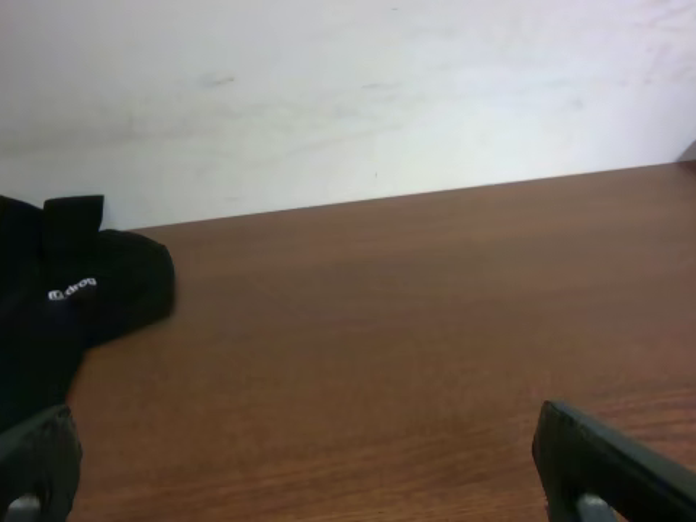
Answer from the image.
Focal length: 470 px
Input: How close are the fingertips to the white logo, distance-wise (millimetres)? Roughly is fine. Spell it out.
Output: four hundred thirty-one millimetres
